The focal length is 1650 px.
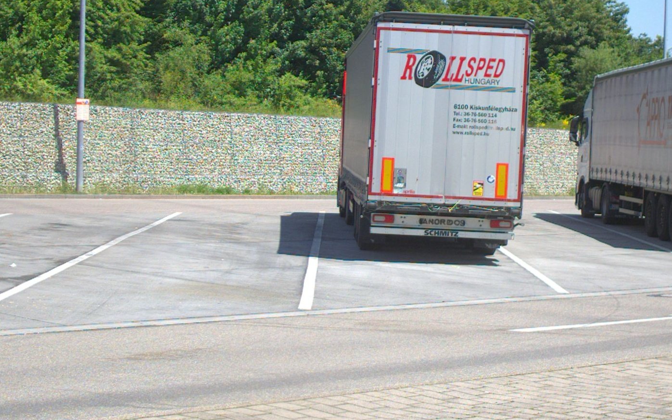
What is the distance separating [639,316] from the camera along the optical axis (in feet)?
61.0

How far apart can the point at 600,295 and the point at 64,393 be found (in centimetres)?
1239

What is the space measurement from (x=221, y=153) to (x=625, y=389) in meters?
41.8

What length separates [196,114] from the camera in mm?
51888

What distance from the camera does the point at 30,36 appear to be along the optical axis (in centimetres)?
5008

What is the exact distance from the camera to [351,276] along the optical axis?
23.7 meters

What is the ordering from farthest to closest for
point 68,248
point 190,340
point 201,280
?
point 68,248 > point 201,280 > point 190,340

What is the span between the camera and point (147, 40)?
2103 inches

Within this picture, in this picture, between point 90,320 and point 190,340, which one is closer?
point 190,340

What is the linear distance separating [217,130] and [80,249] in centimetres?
2602

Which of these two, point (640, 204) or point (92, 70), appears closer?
point (640, 204)

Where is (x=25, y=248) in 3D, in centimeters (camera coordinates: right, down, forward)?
(-493, 61, 2620)

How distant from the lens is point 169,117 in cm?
5104

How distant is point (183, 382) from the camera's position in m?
11.8

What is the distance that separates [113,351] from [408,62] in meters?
13.3

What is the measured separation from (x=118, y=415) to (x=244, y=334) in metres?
5.74

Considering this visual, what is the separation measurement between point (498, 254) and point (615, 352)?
48.4ft

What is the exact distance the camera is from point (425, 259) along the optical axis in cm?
2742

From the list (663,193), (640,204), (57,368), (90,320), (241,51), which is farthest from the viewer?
(241,51)

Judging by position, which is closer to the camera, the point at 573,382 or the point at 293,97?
the point at 573,382

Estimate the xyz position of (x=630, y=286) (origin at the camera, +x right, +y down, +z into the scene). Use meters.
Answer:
(4.26, 1.09, 23.78)

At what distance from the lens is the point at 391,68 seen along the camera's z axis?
2884cm

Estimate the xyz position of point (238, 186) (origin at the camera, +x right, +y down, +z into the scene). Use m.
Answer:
(-3.04, -0.72, 51.58)
